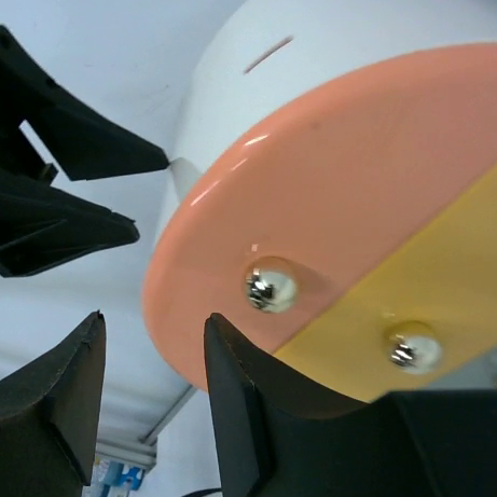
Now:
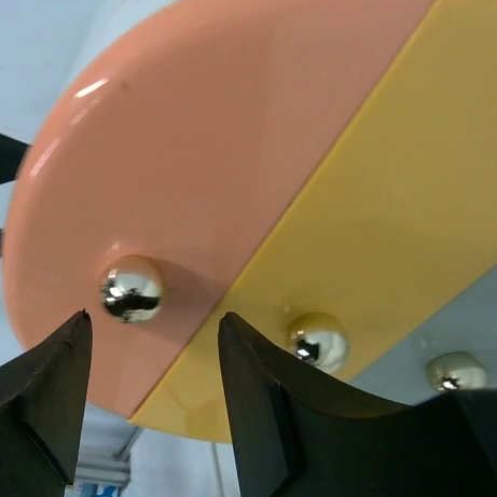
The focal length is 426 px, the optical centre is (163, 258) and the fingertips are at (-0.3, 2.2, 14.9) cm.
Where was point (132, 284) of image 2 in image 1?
[273, 280]
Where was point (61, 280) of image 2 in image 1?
[207, 271]
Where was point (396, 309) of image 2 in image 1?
[486, 326]
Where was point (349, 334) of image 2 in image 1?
[443, 343]
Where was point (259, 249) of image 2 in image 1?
[381, 264]
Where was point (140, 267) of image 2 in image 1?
[281, 268]
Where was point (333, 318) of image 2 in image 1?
[429, 328]
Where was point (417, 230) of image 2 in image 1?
out of view
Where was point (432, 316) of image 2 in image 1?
out of view
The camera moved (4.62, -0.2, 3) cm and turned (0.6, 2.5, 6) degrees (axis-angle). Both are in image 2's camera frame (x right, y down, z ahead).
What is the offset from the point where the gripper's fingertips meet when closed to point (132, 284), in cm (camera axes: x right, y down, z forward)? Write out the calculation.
Same point in image 1: (273, 280)
Lens distortion: small
Corrected for the turn = (273, 280) rotated by (-0.6, -2.5, -6) degrees = (255, 274)
Parallax in x = 255 - 132 = 123 px
Pixels from centre = 255 - 163 = 92 px
Depth = (focal length × move right - pixels from centre × move ahead) / parallax = (426 × 4.62 - 92 × 3) / 123 = (1968.12 - 276) / 123 = 1692.12 / 123 = 13.8 cm
Right of the camera = (x - centre x) × depth / focal length = (132 - 163) × 13.8 / 426 = -1.0 cm
Down from the camera = (y - centre y) × depth / focal length = (284 - 258) × 13.8 / 426 = 0.8 cm
Offset = (right, down, depth) - fingertips = (-1.0, 0.8, 13.8) - (-0.3, 2.2, 14.9) = (-0.7, -1.4, -1.1) cm
Between the fingers? maybe
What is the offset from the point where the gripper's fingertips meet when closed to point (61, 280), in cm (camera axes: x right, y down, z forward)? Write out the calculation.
Same point in image 1: (207, 271)
Lens distortion: small
Corrected for the turn = (207, 271) rotated by (-0.6, -2.5, -6) degrees = (190, 272)
Parallax in x = 190 - 61 = 129 px
Pixels from centre = 190 - 163 = 27 px
Depth = (focal length × move right - pixels from centre × move ahead) / parallax = (426 × 4.62 - 27 × 3) / 129 = (1968.12 - 81) / 129 = 1887.12 / 129 = 14.6 cm
Right of the camera = (x - centre x) × depth / focal length = (61 - 163) × 14.6 / 426 = -3.5 cm
Down from the camera = (y - centre y) × depth / focal length = (280 - 258) × 14.6 / 426 = 0.8 cm
Offset = (right, down, depth) - fingertips = (-3.5, 0.8, 14.6) - (-0.3, 2.2, 14.9) = (-3.2, -1.4, -0.3) cm
Between the fingers? maybe
